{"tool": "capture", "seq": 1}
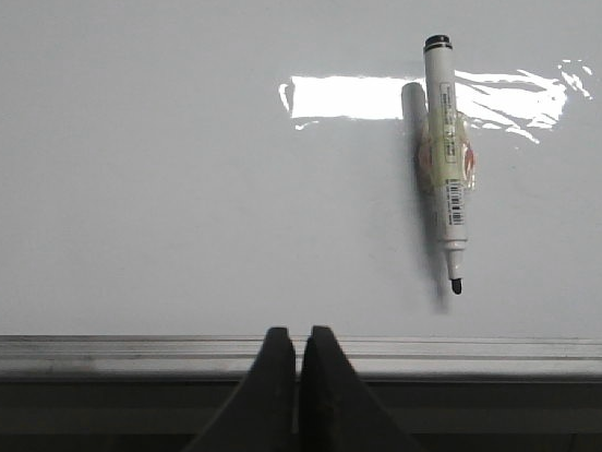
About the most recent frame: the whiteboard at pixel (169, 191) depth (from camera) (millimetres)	285
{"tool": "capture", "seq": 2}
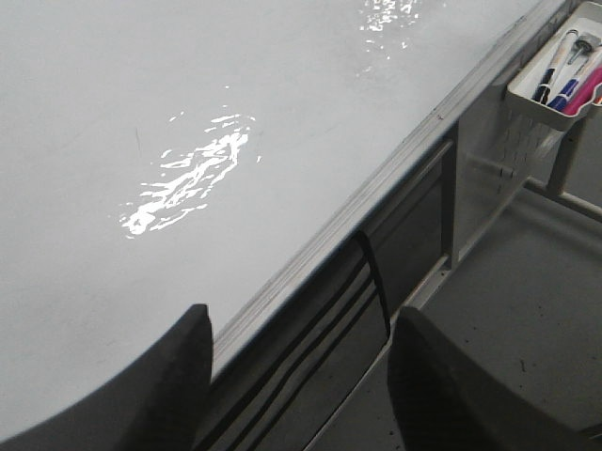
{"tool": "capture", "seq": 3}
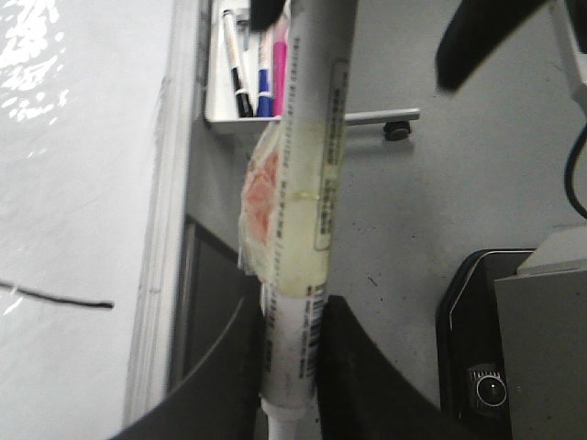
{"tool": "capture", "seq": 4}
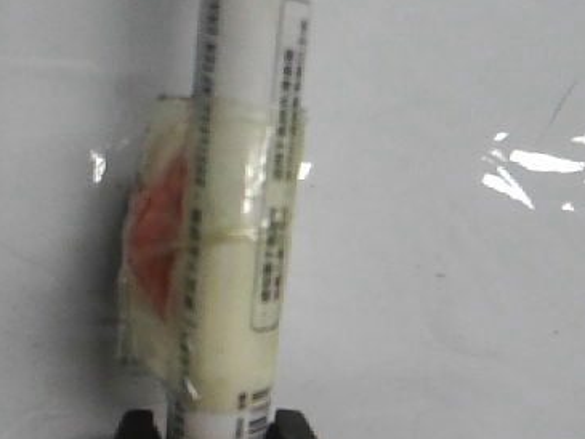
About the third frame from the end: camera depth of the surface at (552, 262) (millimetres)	1159
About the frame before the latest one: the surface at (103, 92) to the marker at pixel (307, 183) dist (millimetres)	194
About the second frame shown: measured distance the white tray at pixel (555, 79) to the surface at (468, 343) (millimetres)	708
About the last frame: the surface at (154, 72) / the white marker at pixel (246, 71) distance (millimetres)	44
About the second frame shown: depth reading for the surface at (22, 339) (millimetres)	257
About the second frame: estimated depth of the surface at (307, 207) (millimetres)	332
